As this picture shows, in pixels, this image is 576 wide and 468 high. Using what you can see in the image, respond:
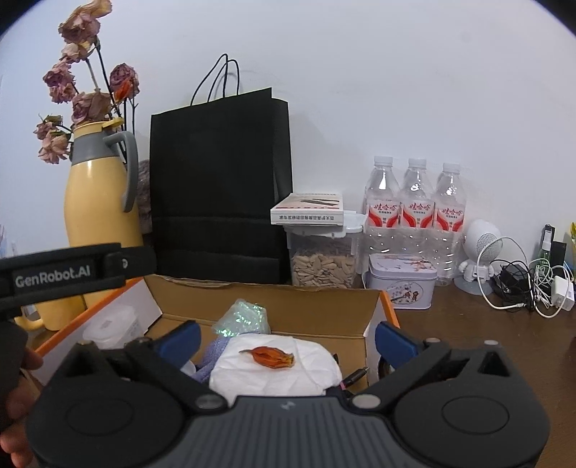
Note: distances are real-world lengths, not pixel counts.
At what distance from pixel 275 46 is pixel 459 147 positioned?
40.6cm

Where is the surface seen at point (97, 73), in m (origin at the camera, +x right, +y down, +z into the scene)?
(-0.554, -0.538, 0.476)

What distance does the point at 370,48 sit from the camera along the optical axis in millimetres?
369

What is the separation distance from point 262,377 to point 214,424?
4.07 inches

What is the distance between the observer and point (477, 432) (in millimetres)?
37

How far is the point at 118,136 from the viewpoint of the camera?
316 mm

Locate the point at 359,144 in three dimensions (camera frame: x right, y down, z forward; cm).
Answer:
(13.0, -21.0, 44.6)

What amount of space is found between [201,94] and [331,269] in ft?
1.47

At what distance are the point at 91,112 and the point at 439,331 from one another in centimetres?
66.9

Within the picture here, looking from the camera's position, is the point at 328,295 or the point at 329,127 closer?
the point at 328,295

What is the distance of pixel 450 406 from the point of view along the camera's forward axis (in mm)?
48

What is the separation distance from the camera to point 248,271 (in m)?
0.44

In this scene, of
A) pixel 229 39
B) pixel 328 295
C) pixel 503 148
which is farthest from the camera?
pixel 229 39

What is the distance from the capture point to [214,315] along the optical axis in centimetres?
34.8

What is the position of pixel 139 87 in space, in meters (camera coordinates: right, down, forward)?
(-0.370, -0.426, 0.484)

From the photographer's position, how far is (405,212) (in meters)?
0.42

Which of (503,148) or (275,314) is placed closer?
(275,314)

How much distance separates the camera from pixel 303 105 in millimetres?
442

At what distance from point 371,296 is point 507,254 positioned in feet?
1.23

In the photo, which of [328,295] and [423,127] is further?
[423,127]

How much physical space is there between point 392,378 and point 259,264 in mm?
378

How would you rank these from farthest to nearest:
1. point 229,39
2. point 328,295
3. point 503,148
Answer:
point 229,39, point 503,148, point 328,295

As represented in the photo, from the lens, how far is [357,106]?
42.0 cm
